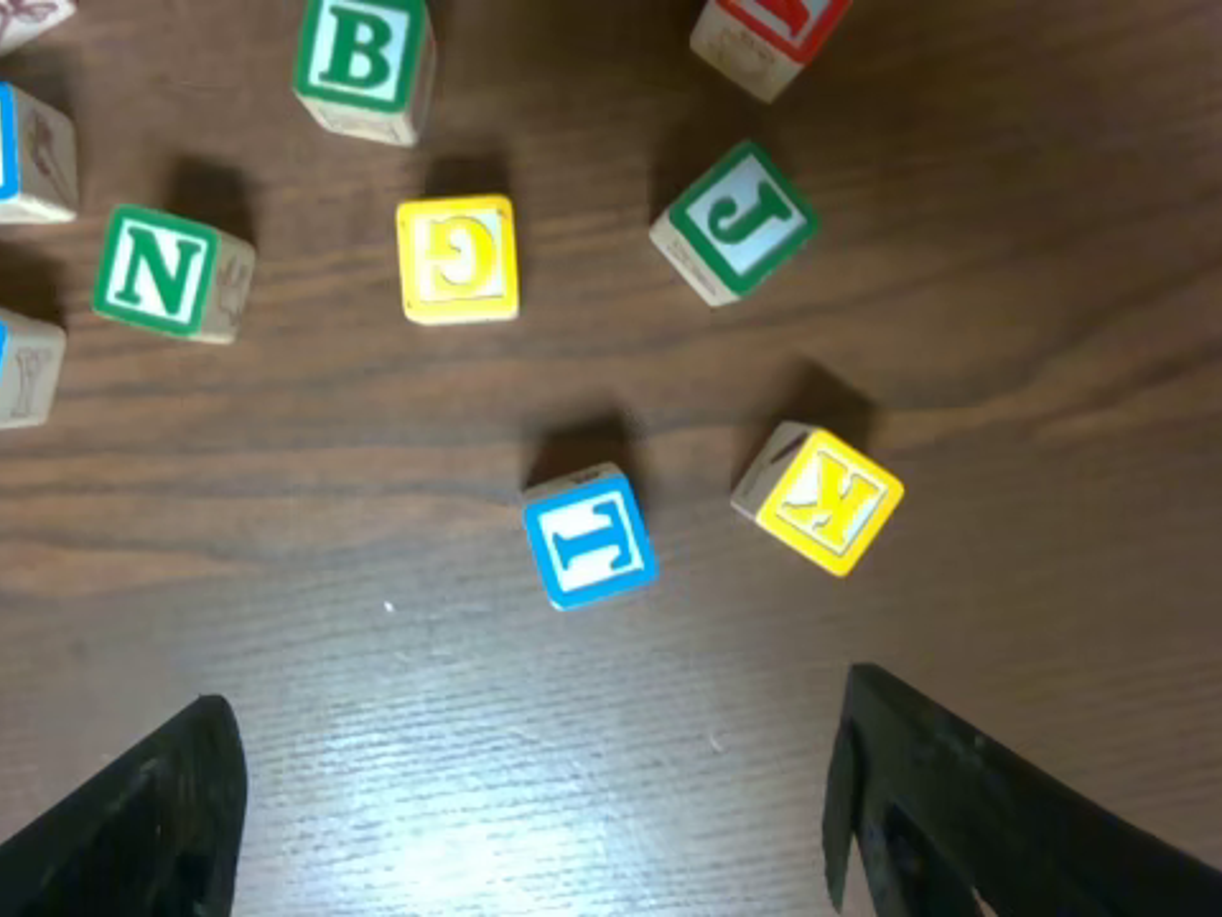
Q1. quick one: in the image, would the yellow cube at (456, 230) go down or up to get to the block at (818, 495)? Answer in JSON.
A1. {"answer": "down"}

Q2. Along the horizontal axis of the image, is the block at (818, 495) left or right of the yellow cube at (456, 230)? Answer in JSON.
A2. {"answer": "right"}

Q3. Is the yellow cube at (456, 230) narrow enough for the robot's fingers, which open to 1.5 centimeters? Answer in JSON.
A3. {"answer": false}

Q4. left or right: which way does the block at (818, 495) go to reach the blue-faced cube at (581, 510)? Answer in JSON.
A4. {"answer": "left"}

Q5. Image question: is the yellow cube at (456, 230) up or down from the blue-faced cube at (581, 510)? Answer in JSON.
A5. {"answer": "up"}

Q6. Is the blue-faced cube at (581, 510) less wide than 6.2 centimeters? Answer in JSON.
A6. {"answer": true}

